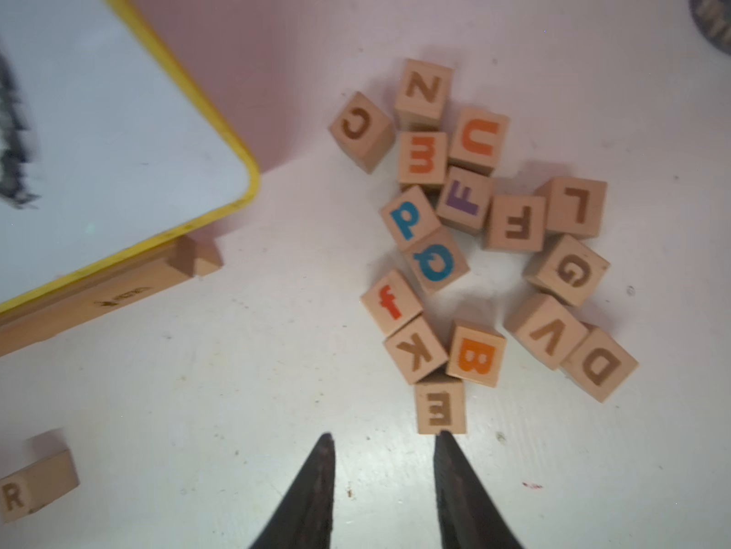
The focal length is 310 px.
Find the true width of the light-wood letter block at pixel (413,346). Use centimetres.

3.0

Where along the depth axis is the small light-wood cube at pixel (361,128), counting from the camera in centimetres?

19.9

